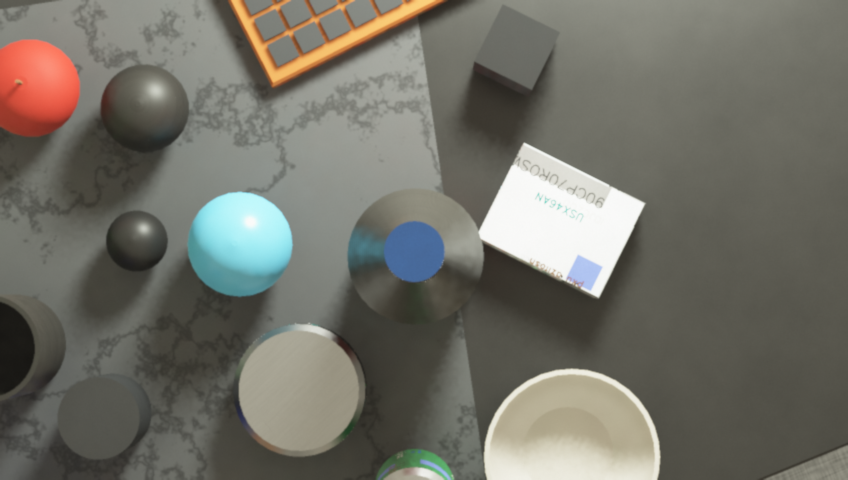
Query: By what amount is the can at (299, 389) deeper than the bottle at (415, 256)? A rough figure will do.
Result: 263 mm
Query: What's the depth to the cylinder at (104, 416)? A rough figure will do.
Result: 1136 mm
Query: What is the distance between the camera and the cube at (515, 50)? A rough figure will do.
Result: 1154 mm
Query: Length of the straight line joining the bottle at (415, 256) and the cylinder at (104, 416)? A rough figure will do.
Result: 333 mm
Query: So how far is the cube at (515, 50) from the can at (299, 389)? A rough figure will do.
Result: 257 mm
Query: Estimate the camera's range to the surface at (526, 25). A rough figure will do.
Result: 1155 mm
